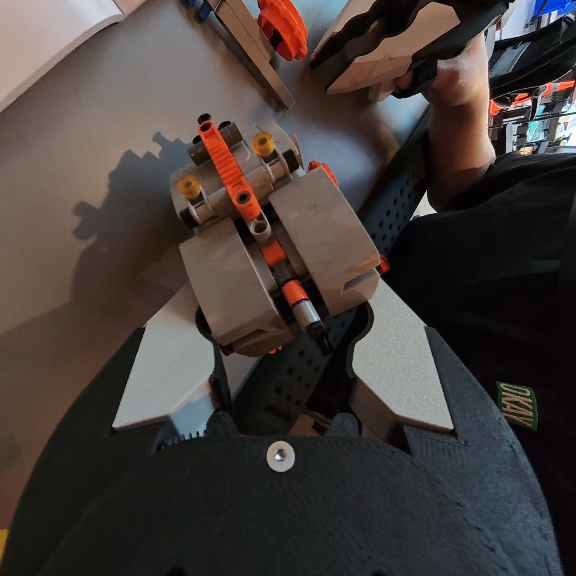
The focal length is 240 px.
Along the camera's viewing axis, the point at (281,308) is 93 millimetres out.
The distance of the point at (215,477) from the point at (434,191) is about 480 millimetres.
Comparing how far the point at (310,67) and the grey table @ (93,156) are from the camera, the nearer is the grey table @ (93,156).
